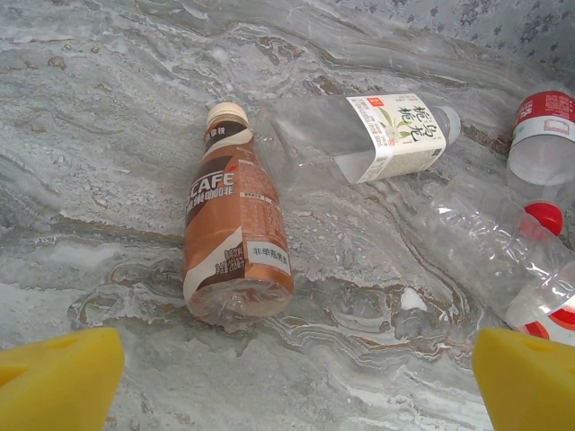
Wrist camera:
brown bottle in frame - true
